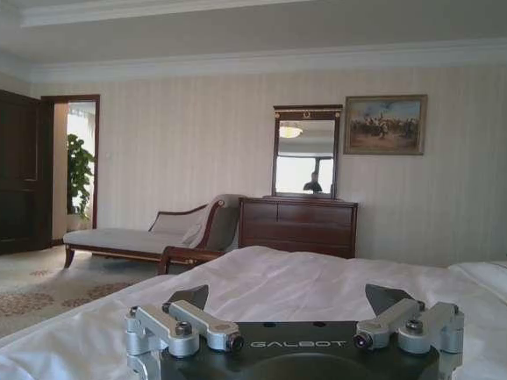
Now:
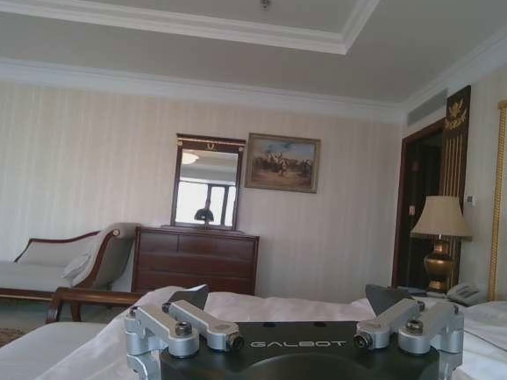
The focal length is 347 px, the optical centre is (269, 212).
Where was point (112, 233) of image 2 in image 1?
[218, 203]
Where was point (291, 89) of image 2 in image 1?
[391, 43]
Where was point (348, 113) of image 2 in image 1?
[462, 59]
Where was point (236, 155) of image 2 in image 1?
[333, 122]
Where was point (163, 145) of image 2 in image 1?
[262, 119]
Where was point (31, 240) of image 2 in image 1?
[159, 213]
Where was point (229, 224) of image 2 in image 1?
[330, 192]
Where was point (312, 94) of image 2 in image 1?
[416, 43]
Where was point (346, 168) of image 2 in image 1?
[459, 123]
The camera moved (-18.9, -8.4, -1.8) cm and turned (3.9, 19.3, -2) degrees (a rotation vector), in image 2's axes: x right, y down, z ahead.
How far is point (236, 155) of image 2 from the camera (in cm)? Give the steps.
Match in image 1: (333, 122)
Lens distortion: small
With the camera's turn undone = (333, 122) rotated by (-3.9, -19.3, 2) degrees = (218, 148)
Parallax in x = 218 - 236 = -18 px
Pixels from centre = 218 - 269 = -51 px
Depth = (focal length * move right - pixels from centre * move ahead) / parallax = (347 * (-18.9) - (-51) * (-1.8)) / (-18) = (-6558.3 - 91.8) / (-18) = -6650.1 / (-18) = 369.5 cm
